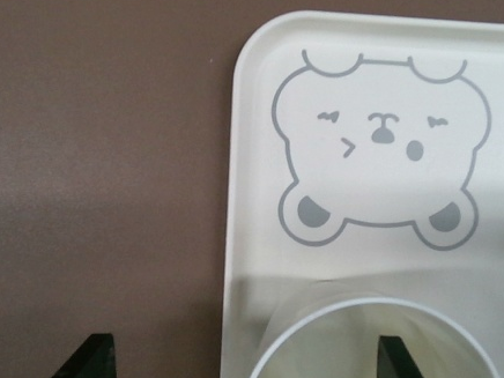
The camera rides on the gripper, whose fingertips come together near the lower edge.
Input: How should I move, left or right, to get my gripper in line with the cream bear tray at (444, 165)?
Output: right
Input: Up or down, and how much, to bring the fingers in line with the cream bear tray at (444, 165) in the wrist camera picture? Roughly is fine.
Output: up: 3 inches
Input: how far do I still have to push forward to be even with the cream bear tray at (444, 165)
Roughly is fine.
Output: 2 inches
